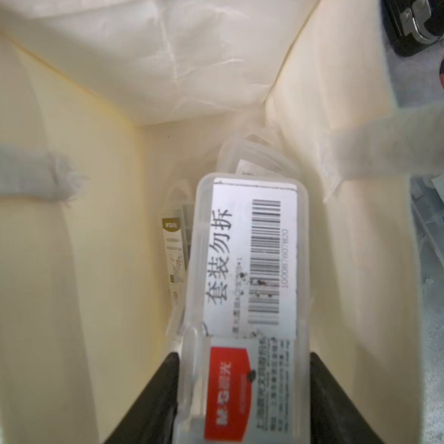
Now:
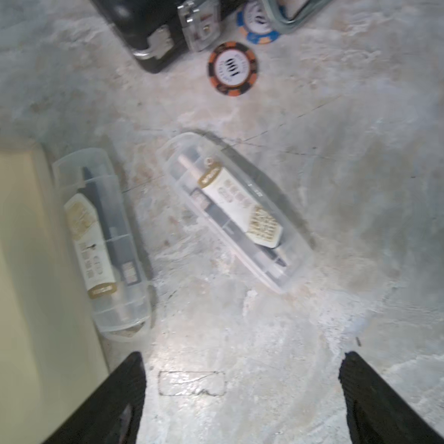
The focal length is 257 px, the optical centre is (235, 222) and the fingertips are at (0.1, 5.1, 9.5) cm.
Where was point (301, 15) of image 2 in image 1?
out of view
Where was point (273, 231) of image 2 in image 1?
out of view
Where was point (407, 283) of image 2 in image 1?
out of view
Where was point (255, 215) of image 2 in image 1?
out of view
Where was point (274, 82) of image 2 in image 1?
out of view
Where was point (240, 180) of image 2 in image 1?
out of view
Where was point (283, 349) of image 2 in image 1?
[443, 334]
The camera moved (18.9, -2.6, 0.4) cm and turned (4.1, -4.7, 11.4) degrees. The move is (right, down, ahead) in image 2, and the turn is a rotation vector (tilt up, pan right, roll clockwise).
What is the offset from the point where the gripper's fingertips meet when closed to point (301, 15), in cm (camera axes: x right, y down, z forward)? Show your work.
Same point in image 1: out of view, so can't triangulate
Depth by eye ~ 20.7 cm
Right of the camera ~ 5.3 cm
Down from the camera ~ -15.6 cm
Offset = (right, down, depth) - fingertips = (5.3, -15.6, 20.7) - (0.1, 5.1, 9.5) = (5.2, -20.7, 11.2) cm
If I closed now, would that point be between the fingertips? no
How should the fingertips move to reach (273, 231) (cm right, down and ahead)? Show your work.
Same point in image 1: out of view, so can't triangulate
Depth by eye ~ 19.3 cm
Right of the camera = (x - centre x) * depth / focal length = (273 - 235) * 19.3 / 257 = 2.9 cm
Down from the camera = (y - centre y) * depth / focal length = (231 - 222) * 19.3 / 257 = 0.7 cm
Offset = (right, down, depth) - fingertips = (2.9, 0.7, 19.3) - (0.1, 5.1, 9.5) = (2.8, -4.4, 9.8) cm
If I closed now, would that point be between the fingertips? no
